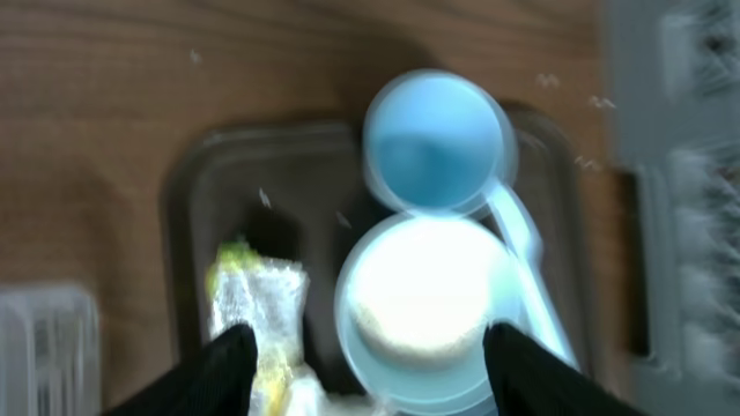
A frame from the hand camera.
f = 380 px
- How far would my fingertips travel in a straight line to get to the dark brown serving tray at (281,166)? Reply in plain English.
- From the end effector fingertips to the dark brown serving tray at (281,166) it is 7.6 inches.
